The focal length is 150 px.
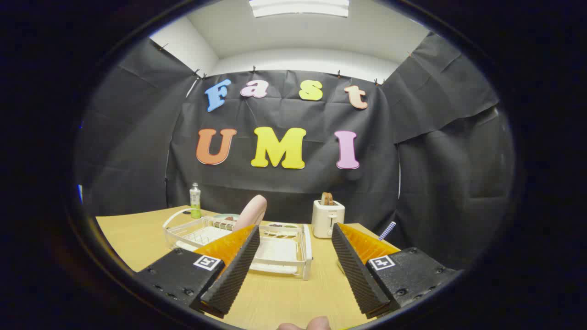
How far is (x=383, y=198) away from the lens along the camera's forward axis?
35.63 inches

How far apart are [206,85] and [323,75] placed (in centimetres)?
109.1

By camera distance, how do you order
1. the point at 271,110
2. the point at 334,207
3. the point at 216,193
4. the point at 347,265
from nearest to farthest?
the point at 347,265
the point at 334,207
the point at 216,193
the point at 271,110

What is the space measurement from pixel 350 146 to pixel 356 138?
0.299 feet

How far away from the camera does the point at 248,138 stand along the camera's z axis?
940 mm

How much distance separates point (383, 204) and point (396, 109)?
85.9cm

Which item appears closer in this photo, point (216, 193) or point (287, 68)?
point (216, 193)

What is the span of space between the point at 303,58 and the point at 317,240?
171.9cm

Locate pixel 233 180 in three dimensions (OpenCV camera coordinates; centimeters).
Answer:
(-41.5, 9.3, 89.4)

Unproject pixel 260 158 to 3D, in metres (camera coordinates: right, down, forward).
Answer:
(-0.242, -0.074, 0.934)

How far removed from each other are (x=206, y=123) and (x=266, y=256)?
106.8 centimetres

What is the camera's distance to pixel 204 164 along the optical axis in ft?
2.906

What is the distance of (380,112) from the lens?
101.1 centimetres

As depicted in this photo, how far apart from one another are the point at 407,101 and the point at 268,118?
1058mm

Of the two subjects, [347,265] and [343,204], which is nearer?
[347,265]

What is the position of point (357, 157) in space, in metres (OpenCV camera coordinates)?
(0.411, -0.082, 0.961)

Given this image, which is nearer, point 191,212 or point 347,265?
point 347,265

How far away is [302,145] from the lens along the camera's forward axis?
0.970 m

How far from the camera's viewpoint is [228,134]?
3.037 ft

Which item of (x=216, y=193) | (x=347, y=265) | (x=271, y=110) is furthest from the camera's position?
(x=271, y=110)

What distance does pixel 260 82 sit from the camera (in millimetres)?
986

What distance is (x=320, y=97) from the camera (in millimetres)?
1034

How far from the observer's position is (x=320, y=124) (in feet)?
3.293
